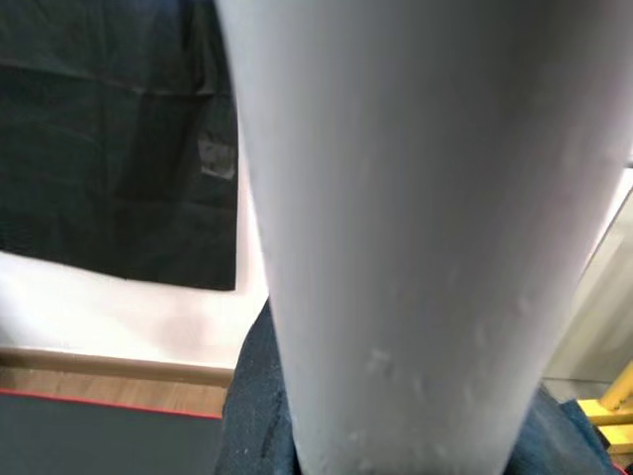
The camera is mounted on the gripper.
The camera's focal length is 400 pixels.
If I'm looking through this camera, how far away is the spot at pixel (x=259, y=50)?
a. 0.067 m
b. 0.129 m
a
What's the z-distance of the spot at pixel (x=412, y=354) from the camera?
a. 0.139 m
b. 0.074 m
b
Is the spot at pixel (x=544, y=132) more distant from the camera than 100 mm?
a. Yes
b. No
b
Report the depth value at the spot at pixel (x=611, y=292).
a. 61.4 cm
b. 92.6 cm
b
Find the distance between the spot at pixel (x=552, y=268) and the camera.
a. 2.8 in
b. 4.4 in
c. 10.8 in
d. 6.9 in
a
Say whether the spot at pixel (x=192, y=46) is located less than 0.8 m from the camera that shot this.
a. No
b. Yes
b
